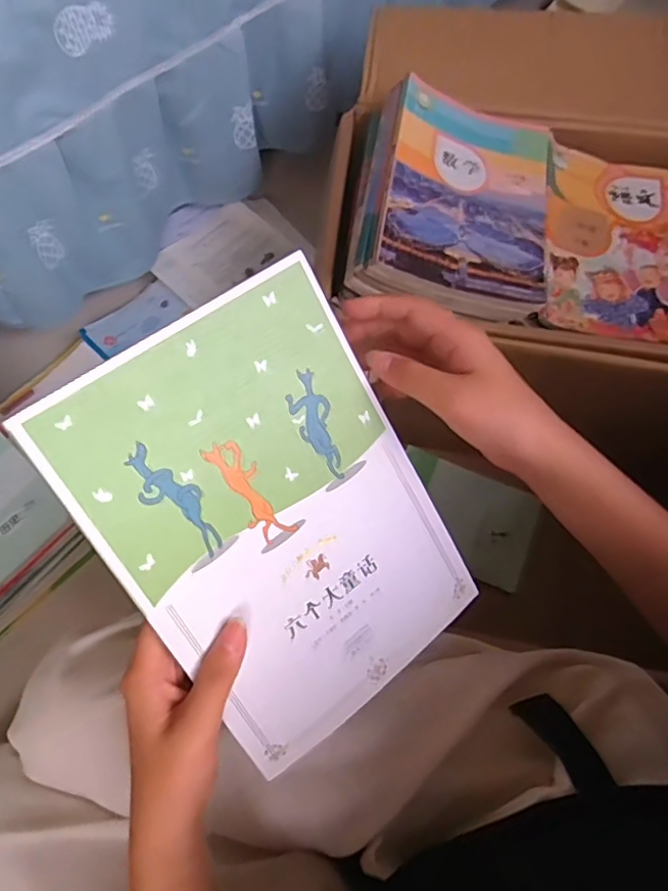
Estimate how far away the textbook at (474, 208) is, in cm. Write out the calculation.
Endpoints: (409, 76), (538, 308)
Actual size: about 29.3 cm
Apparent size = sqrt((538 - 409)^2 + (308 - 76)^2) = 265 px
Focal length: about 580 px
Distance = focal length * actual size / apparent size = 580 * 29.3 / 265 = 64.1 cm
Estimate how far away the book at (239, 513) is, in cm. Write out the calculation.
Endpoints: (138, 341), (357, 712)
Actual size: about 23.4 cm
Apparent size = sqrt((357 - 138)^2 + (712 - 341)^2) = 431 px
Distance = focal length * actual size / apparent size = 580 * 23.4 / 431 = 31.5 cm
